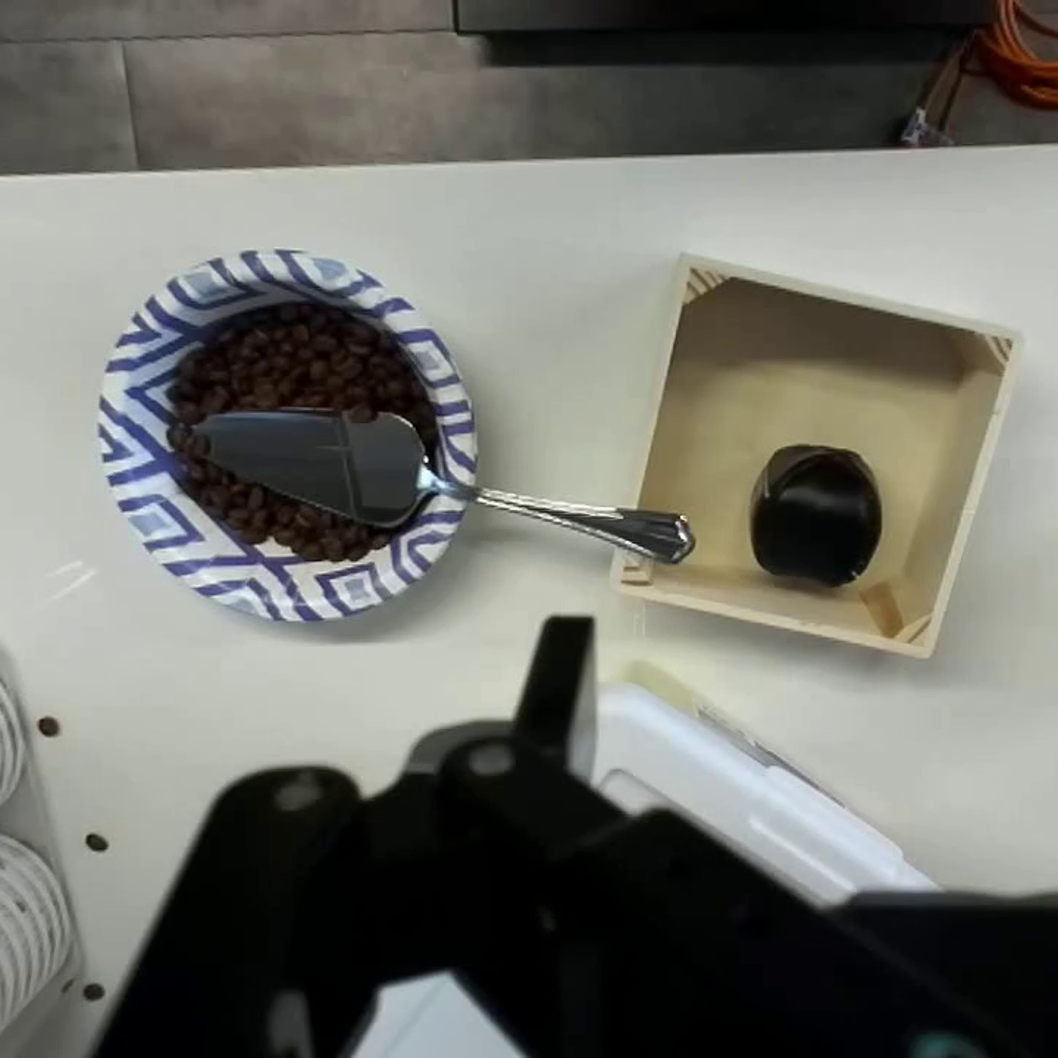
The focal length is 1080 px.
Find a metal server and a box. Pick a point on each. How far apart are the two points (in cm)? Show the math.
Metal server: pixel (316, 459), depth ~ 44.9 cm
Box: pixel (972, 492), depth ~ 41.4 cm
Difference in the image plane ~ 26.3 cm
Depth difference = 44.9 - 41.4 = 3.5 cm
Total distance = sqrt(difference in the image plane**2 + depth difference**2) = sqrt(26.3**2 + 3.5**2) = 26.5 cm
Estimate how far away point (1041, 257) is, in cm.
45.1
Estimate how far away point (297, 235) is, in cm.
45.0
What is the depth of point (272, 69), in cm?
123.4
